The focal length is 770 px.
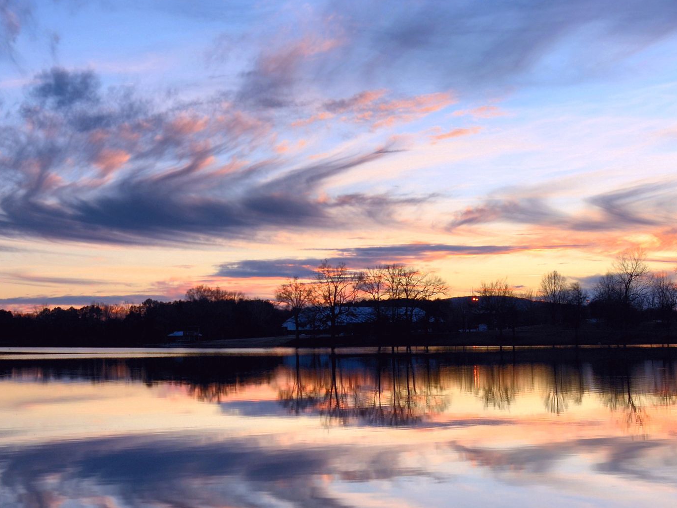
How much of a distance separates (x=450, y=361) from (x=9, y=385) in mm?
25484

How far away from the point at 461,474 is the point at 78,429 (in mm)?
8506

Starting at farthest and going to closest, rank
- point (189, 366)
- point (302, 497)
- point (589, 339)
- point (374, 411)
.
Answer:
point (589, 339), point (189, 366), point (374, 411), point (302, 497)

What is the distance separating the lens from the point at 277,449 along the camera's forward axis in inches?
525

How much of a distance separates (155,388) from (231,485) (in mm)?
16663

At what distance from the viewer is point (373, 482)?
10637mm

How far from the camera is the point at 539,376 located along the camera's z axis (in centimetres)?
3079

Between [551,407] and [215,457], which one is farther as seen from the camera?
[551,407]

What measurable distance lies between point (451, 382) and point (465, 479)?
680 inches

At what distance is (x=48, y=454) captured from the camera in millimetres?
12515

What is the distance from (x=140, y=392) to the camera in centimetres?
2459

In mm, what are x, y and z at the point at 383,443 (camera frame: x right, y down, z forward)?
(776, 3373, 14022)

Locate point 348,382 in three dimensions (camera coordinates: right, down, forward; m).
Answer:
(0.31, 4.81, 29.25)

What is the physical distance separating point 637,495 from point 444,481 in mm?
2338

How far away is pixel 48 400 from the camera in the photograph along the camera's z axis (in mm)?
22024

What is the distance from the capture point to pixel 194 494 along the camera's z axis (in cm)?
968

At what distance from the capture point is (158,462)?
39.4 feet

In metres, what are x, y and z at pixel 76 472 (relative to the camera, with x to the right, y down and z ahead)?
(-3.88, 3.25, 11.08)

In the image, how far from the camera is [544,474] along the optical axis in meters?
11.5

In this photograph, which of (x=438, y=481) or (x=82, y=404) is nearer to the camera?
(x=438, y=481)

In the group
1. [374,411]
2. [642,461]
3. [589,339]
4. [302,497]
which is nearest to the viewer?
[302,497]

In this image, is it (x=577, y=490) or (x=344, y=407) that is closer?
(x=577, y=490)

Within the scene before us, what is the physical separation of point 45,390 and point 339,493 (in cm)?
1856
